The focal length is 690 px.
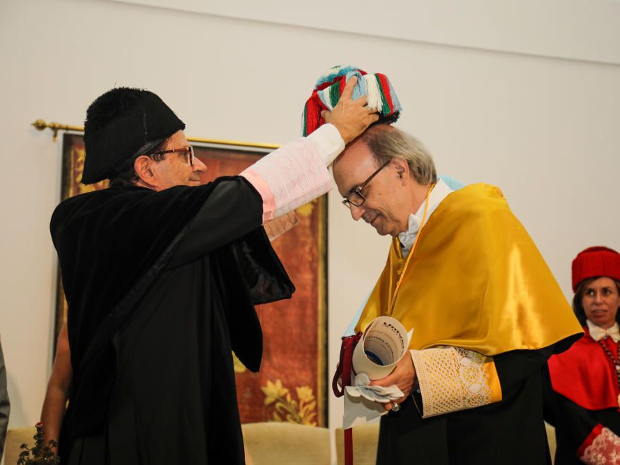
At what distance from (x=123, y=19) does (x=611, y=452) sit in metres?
4.16

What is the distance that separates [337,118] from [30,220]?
114 inches

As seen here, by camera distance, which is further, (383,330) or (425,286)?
(425,286)

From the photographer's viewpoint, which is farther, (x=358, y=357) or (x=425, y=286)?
(x=425, y=286)

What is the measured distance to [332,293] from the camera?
4.90 m

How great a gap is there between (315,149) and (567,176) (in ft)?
13.7

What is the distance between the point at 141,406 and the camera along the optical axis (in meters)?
1.82

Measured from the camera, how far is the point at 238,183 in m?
1.84

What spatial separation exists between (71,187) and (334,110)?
8.81 ft

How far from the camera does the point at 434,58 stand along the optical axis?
546 cm

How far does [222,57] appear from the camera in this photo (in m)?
4.95

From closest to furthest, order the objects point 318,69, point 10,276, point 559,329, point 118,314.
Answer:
point 118,314, point 559,329, point 10,276, point 318,69

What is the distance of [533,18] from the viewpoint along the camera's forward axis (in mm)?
5715

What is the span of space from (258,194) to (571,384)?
3.15 m

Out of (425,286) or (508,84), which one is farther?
(508,84)

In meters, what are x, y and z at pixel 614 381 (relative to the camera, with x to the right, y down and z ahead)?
(1.88, 0.92, 4.25)

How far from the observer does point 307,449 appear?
165 inches

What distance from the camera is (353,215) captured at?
105 inches

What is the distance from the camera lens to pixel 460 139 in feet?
17.7

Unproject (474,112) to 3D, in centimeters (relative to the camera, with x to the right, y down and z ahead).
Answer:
(131, -95, 547)

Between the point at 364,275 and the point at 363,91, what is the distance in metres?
2.72

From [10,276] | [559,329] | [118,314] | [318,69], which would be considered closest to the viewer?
[118,314]

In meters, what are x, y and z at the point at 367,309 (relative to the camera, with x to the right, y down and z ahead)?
(0.24, 0.32, 2.92)
